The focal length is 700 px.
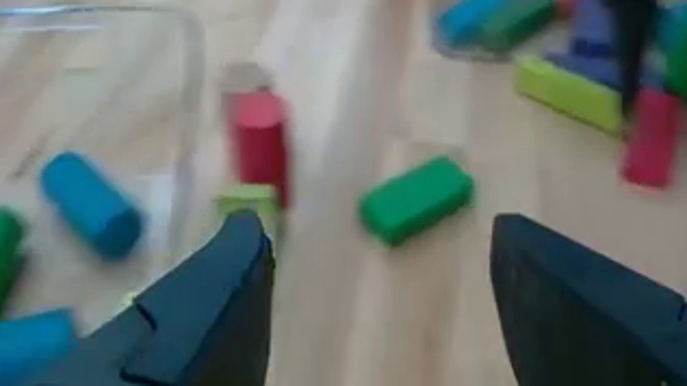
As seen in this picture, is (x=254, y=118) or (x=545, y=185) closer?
(x=254, y=118)

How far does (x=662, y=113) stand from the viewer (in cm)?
42.3

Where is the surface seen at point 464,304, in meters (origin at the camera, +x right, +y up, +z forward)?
(0.058, -0.053, 0.349)

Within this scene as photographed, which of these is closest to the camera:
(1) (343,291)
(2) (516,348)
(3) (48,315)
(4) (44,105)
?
(2) (516,348)

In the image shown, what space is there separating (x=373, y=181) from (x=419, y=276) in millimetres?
72

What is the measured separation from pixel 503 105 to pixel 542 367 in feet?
1.267

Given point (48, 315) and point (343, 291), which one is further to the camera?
point (343, 291)

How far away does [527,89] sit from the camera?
0.459 meters

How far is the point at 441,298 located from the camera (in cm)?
35.2

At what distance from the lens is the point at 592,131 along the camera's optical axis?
440mm

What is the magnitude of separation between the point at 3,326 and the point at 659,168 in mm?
345

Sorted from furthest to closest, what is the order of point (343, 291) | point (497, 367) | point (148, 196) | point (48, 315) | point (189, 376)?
point (148, 196) → point (343, 291) → point (497, 367) → point (48, 315) → point (189, 376)

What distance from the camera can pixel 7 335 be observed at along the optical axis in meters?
0.293

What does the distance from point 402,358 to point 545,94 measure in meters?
0.212

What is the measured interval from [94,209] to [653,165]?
304 millimetres

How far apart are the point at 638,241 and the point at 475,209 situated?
0.085 metres

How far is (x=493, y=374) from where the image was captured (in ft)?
1.062

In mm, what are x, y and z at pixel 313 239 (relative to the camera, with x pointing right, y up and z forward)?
(-17, -24, 377)

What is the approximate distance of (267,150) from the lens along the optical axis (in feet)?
1.189

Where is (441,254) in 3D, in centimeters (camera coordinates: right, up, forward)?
(5.0, -3.1, 37.1)

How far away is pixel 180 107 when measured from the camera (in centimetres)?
45.6

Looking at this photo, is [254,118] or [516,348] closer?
[516,348]

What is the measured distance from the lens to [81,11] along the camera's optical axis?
21.28 inches
